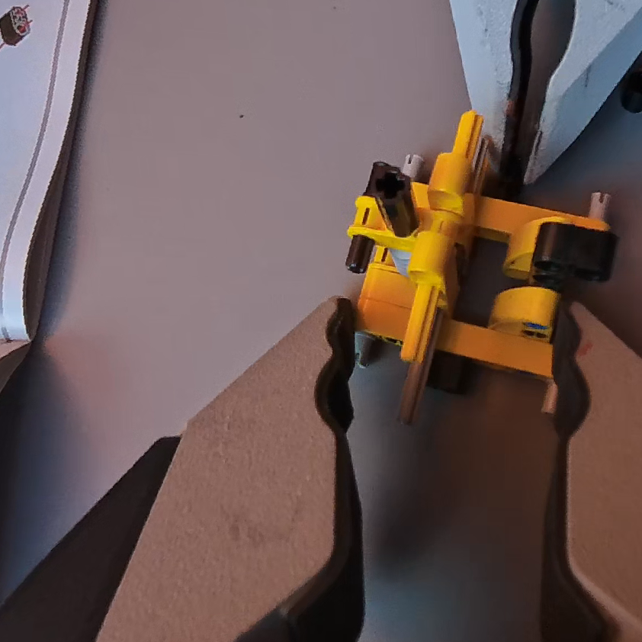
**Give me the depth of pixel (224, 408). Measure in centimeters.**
~10.3 cm

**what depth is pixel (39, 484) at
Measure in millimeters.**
~163 mm

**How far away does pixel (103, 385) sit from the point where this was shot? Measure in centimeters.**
~16.6 cm

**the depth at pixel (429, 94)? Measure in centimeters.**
~16.9 cm

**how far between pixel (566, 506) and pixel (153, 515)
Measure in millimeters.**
~54 mm

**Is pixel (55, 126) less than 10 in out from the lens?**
yes

